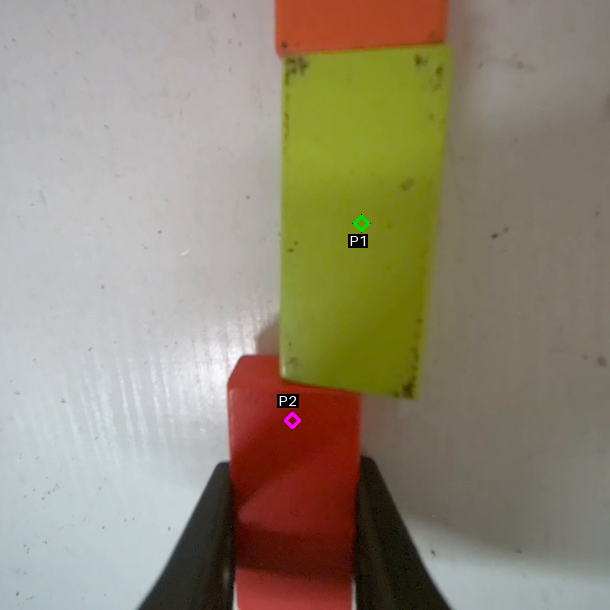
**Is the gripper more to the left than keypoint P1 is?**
yes

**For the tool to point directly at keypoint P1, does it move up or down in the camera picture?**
up

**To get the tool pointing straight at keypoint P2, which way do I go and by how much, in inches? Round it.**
right 0, up 1

